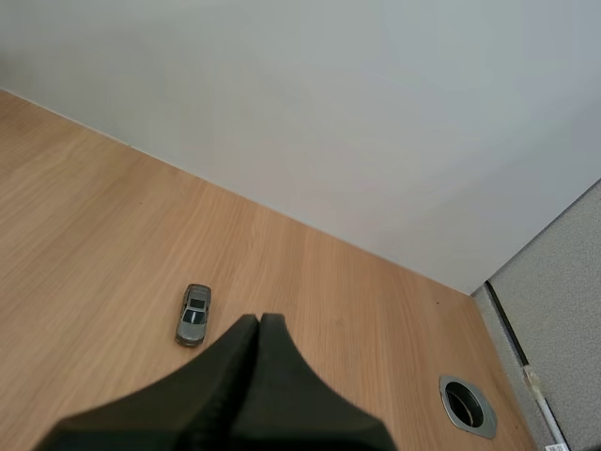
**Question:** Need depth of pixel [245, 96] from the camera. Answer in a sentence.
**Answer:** Measured from the camera, pixel [245, 96] is 461mm away.

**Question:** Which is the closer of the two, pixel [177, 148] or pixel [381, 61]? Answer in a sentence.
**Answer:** In the comparison between pixel [177, 148] and pixel [381, 61], the closer to the camera is pixel [381, 61].

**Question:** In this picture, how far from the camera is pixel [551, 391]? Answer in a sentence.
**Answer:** Looking through the camera, pixel [551, 391] is about 465mm away.

